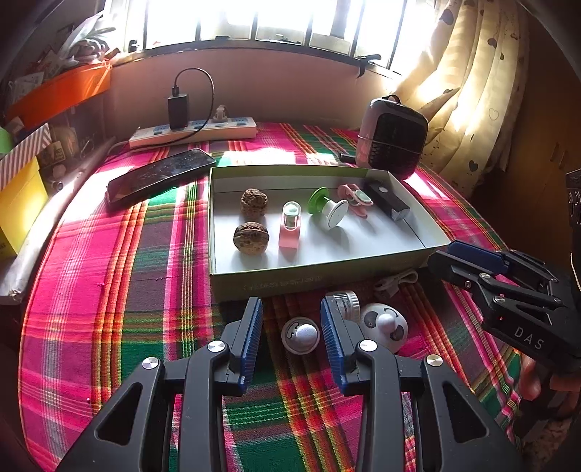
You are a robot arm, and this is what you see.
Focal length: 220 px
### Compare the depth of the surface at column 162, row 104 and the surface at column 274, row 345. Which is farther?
Of the surface at column 162, row 104 and the surface at column 274, row 345, the one with the larger depth is the surface at column 162, row 104.

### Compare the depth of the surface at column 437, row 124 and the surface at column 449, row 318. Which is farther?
Of the surface at column 437, row 124 and the surface at column 449, row 318, the one with the larger depth is the surface at column 437, row 124.

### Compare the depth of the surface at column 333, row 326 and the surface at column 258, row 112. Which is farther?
Of the surface at column 333, row 326 and the surface at column 258, row 112, the one with the larger depth is the surface at column 258, row 112.

